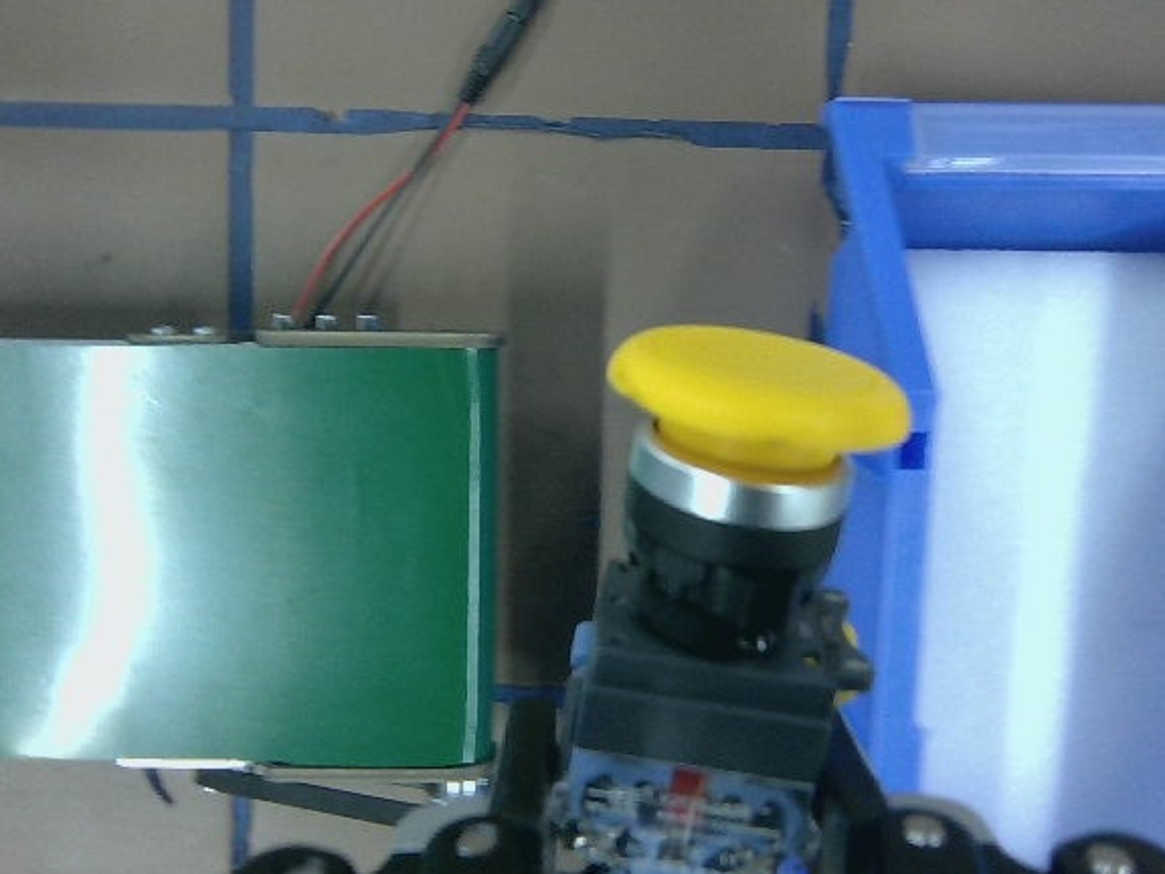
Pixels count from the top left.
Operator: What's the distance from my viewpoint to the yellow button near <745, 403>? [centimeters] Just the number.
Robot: 13
